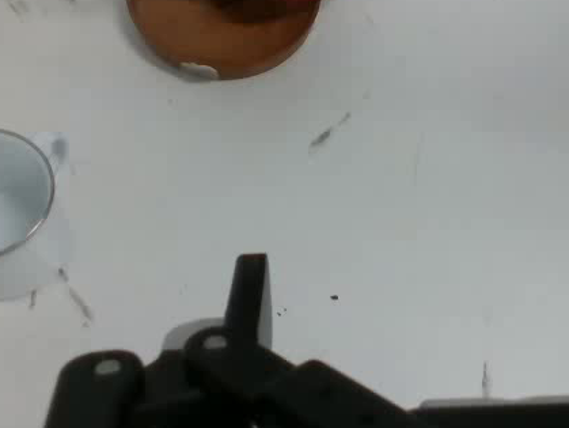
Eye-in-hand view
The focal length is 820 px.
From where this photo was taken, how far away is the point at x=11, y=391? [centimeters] Roughly 50.3 centimeters
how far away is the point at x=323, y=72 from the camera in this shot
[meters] Roughly 0.611 meters
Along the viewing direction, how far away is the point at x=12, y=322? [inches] Roughly 20.5 inches
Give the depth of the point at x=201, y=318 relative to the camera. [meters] Roughly 0.529 meters
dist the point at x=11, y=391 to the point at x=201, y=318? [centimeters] Roughly 11.9 centimeters
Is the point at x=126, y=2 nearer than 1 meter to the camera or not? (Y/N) Y
